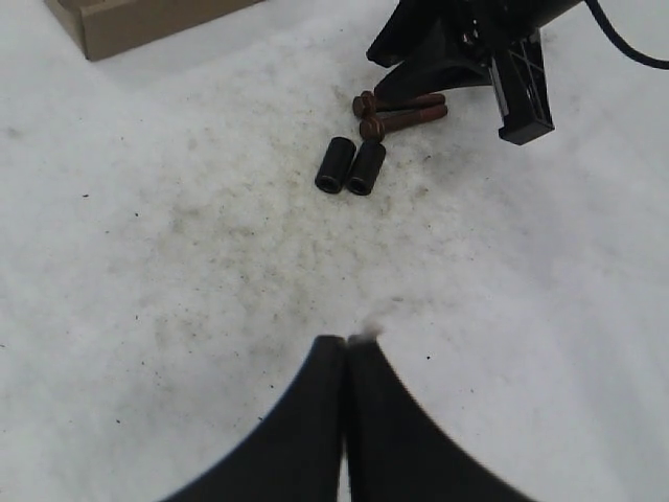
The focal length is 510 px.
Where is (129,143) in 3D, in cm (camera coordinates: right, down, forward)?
(-12.0, -5.0, 30.3)

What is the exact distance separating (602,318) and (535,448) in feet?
0.34

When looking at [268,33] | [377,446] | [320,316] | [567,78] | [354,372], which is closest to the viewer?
[377,446]

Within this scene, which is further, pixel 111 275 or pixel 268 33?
pixel 268 33

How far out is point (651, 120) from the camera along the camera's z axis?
44.8cm

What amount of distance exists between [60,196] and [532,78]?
0.25 m

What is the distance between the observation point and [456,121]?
38.4cm

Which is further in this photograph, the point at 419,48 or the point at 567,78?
the point at 567,78

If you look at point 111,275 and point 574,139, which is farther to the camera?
point 574,139

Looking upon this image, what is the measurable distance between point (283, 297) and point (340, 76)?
17.1 cm

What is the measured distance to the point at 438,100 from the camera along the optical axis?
377mm

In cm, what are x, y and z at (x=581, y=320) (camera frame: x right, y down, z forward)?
(16.2, 6.1, 34.3)

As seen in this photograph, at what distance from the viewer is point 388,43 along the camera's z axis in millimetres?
320

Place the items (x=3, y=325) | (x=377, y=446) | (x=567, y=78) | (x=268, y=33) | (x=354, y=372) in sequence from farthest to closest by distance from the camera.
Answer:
(x=567, y=78)
(x=268, y=33)
(x=3, y=325)
(x=354, y=372)
(x=377, y=446)

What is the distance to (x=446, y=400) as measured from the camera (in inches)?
11.58

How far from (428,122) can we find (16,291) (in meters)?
0.28

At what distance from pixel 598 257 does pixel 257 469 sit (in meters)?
0.36

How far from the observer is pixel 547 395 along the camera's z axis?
313 millimetres

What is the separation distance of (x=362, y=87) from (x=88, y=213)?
0.20 metres

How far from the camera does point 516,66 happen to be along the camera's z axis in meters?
0.26

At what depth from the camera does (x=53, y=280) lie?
0.26 m

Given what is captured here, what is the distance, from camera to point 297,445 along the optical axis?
7.3cm

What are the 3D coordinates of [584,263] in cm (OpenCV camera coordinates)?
(17.4, 2.4, 36.4)
